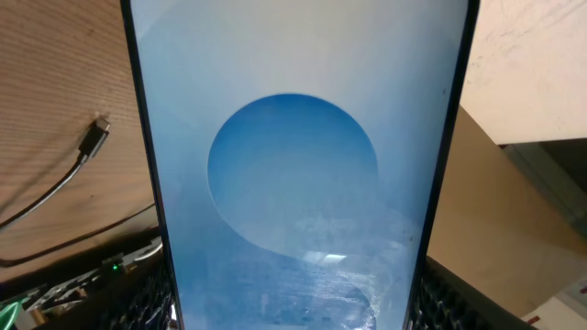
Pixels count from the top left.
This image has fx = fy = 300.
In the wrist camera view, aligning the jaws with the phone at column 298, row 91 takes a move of 0.2 centimetres to the right and 5.7 centimetres up.
